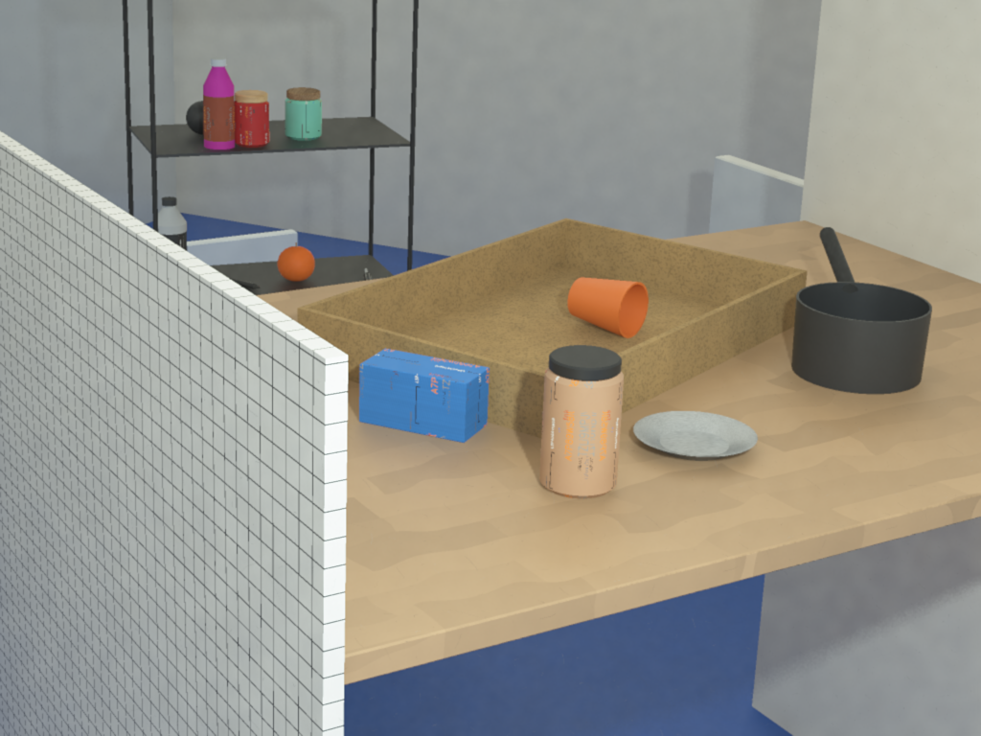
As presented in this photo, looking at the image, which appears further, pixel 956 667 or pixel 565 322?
pixel 956 667

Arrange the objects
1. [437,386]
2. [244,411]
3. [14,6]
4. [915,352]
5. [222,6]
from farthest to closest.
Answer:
1. [222,6]
2. [14,6]
3. [915,352]
4. [437,386]
5. [244,411]

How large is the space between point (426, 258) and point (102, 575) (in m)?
4.132

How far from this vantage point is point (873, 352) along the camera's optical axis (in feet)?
7.244

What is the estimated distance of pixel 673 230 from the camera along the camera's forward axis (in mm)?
5771

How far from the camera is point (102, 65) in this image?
5.977 meters

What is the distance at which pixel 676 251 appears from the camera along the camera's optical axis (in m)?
2.576

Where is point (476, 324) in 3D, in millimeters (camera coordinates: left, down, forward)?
(19, -59, 2421)

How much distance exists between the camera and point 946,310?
8.433 ft

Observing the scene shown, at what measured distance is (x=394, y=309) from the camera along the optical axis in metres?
2.374

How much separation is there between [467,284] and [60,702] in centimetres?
78.0

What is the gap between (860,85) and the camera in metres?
2.866

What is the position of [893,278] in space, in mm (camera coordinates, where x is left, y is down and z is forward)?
(-611, -136, 2717)

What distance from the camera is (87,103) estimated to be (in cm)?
594.0

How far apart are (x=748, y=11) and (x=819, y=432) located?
3581mm

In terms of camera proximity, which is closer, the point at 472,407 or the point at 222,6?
the point at 472,407

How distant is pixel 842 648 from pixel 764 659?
0.224 metres
